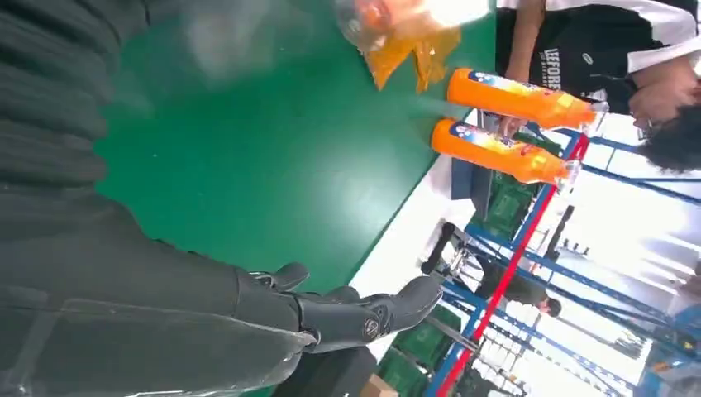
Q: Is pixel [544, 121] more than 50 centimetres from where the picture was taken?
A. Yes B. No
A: A
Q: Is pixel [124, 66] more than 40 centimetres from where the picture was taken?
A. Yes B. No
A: B
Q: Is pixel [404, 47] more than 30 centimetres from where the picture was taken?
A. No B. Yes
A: B
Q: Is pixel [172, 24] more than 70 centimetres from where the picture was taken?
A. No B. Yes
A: A
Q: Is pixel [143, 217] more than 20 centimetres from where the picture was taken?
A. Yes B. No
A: A
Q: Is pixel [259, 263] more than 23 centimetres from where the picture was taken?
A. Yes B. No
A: A
